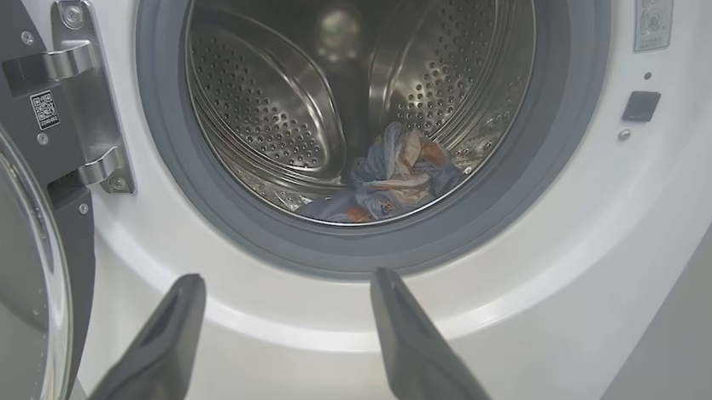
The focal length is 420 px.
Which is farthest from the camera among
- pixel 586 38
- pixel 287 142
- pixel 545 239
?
pixel 287 142

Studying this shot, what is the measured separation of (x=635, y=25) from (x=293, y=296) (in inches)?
12.82

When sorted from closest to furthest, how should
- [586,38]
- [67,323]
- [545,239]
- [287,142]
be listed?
[67,323]
[586,38]
[545,239]
[287,142]

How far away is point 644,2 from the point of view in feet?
0.936

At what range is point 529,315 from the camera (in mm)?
396

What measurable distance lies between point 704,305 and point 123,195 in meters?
0.991

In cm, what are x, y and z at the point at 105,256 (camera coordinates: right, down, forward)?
(-20.4, 4.7, 31.8)

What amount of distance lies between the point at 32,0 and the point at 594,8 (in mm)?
348

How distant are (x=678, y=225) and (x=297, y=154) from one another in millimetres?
428

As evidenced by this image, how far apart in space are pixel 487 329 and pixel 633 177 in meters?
0.173

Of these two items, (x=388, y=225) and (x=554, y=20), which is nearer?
(x=554, y=20)

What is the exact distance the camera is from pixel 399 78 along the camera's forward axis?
58.2cm

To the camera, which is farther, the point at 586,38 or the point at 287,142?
the point at 287,142

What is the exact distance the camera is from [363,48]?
1.903ft

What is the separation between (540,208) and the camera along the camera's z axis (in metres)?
0.363

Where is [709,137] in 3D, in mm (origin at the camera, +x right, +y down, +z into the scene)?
(249, -44, 321)

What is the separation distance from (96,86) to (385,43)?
399 millimetres

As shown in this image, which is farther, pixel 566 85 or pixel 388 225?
pixel 388 225

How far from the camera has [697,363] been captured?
2.292 ft

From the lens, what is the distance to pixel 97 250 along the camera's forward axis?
315mm

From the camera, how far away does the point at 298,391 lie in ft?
1.377

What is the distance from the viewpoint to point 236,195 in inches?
13.32

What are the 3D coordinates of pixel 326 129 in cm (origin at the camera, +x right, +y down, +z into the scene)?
(-4.3, -10.3, 61.8)
